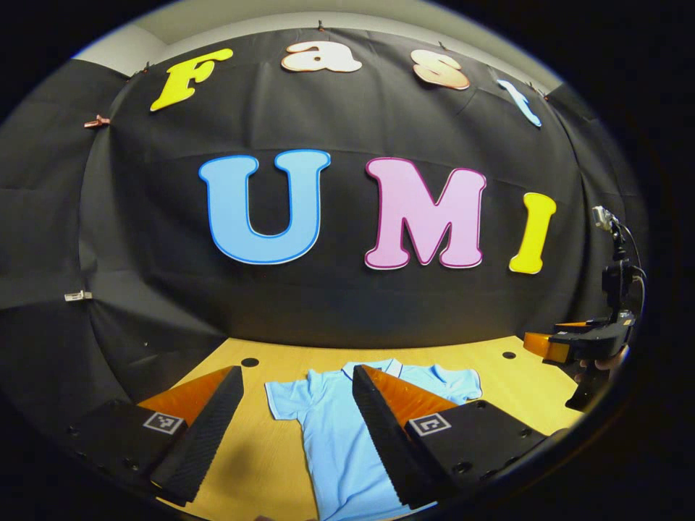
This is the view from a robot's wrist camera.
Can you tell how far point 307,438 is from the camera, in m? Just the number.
0.313

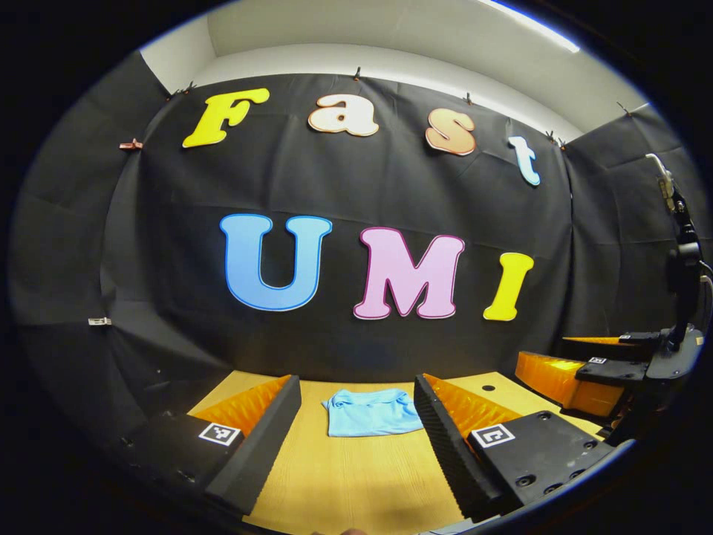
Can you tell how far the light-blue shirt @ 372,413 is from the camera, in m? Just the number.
0.613

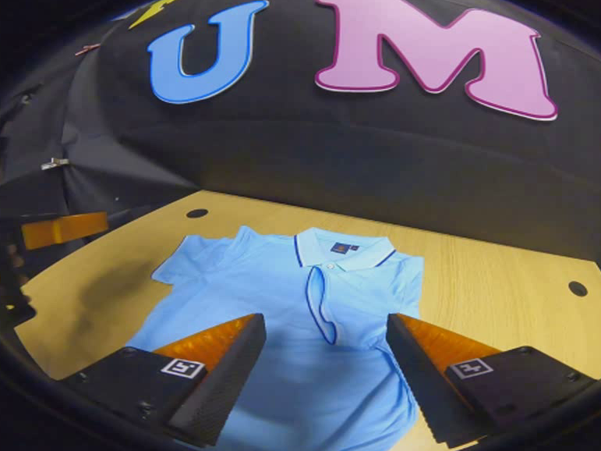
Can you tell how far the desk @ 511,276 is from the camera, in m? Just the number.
0.307

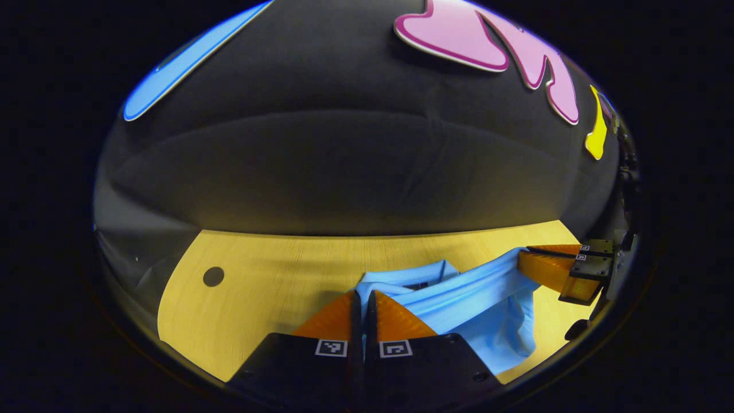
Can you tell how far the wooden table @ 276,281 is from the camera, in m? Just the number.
0.255

